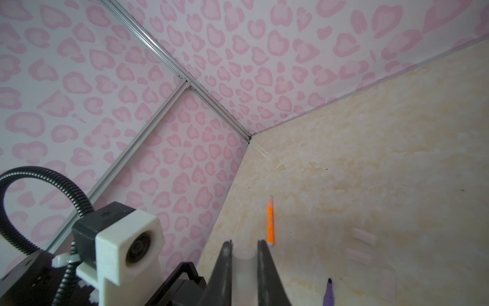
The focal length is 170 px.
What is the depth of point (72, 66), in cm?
55.4
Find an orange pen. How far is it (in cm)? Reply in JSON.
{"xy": [270, 199], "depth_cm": 52.2}
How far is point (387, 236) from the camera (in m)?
0.278
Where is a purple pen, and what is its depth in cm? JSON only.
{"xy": [328, 295], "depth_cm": 28.3}
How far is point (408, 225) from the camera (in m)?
0.267
